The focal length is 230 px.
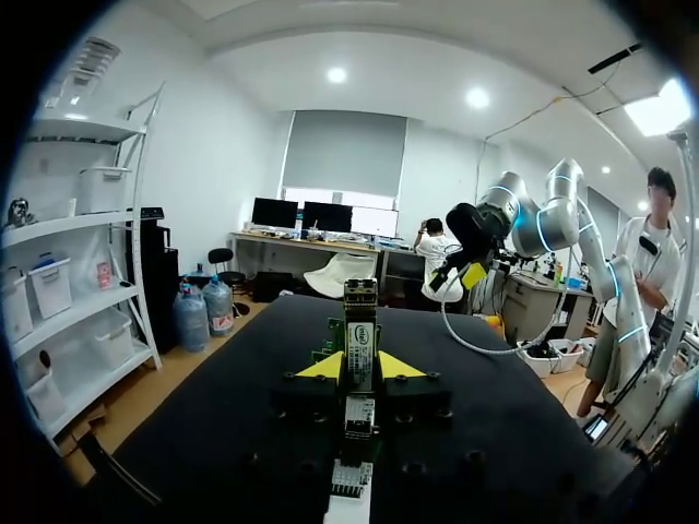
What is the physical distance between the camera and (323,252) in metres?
3.006

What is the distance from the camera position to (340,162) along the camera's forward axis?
9.509 ft

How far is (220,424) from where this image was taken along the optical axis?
8.19 inches

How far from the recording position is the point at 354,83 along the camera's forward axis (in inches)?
76.56

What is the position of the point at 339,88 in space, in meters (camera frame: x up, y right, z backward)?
(2.083, -0.246, -2.089)

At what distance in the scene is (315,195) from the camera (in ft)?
9.952

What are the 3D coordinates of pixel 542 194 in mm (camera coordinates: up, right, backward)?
(1087, 2739, -2529)

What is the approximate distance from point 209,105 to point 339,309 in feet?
7.638

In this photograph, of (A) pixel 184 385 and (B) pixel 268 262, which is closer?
(A) pixel 184 385

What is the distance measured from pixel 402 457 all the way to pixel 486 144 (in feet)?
11.797

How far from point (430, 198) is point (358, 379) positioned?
304.7 centimetres

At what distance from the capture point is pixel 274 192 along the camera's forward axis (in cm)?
308.3

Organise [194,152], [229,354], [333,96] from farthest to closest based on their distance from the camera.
[333,96] > [194,152] > [229,354]

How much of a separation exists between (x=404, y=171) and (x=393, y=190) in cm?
29.6

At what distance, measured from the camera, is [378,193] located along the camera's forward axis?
2917 mm

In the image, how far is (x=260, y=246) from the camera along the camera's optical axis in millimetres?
3103

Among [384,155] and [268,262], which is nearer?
[384,155]

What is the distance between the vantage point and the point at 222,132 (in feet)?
5.918

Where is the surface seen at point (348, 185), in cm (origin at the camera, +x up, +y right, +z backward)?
(109.8, -15.0, -294.4)

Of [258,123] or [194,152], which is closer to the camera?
[194,152]

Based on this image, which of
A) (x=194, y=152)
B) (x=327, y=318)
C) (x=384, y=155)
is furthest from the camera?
(x=384, y=155)

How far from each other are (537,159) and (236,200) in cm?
426.3

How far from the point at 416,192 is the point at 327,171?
48.93 inches
